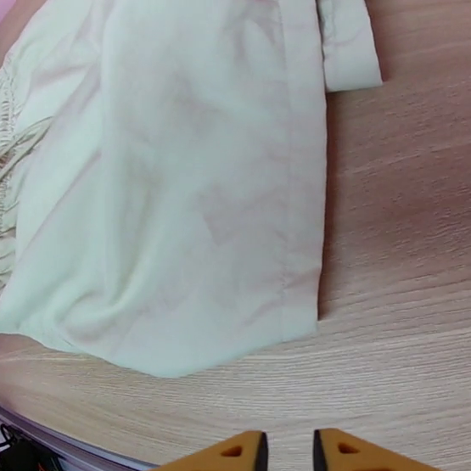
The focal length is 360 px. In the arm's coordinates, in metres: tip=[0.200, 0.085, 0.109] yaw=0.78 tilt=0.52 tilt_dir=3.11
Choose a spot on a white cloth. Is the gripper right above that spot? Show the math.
White cloth: at (157, 232)
Spot straight below the gripper: (363, 339)
Gap right in the image ≈ -0.121 m
Gap up in the image ≈ 0.057 m
Image right, in the arm's axes = (cos(yaw), sin(yaw)) = (cos(0.78), sin(0.78)) = (0.711, 0.703)
Image up, in the arm's axes = (-sin(yaw), cos(yaw)) = (-0.703, 0.711)
Move = gap right × image right + gap up × image up = -0.121 × (0.711, 0.703) + 0.057 × (-0.703, 0.711) = (-0.126, -0.045) m
New position = tip + move = (0.200, 0.085) + (-0.126, -0.045) = (0.074, 0.040) m
Length of the move = √((-0.126)² + (-0.045)²) = 0.134 m
Lined up (within 0.02 m)? 0.134 ≥ 0.02, so no
